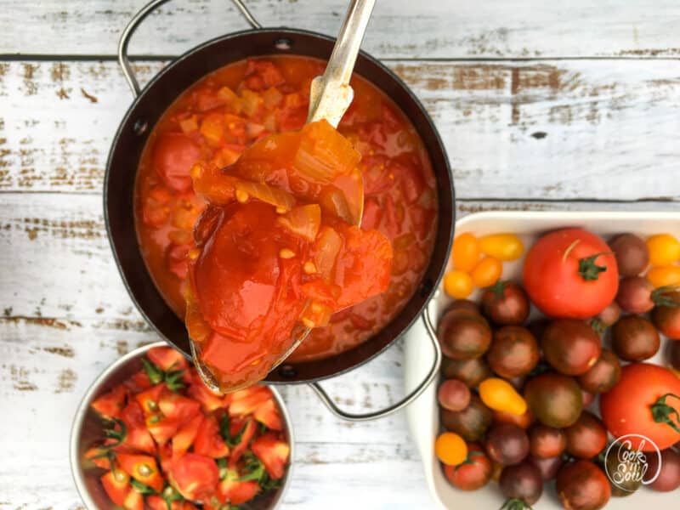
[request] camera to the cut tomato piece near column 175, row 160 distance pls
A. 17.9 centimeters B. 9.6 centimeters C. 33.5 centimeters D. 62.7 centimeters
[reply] D
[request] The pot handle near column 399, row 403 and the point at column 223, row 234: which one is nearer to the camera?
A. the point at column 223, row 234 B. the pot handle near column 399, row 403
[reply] A
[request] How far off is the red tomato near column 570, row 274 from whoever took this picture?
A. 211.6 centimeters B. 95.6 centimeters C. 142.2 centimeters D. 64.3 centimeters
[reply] D
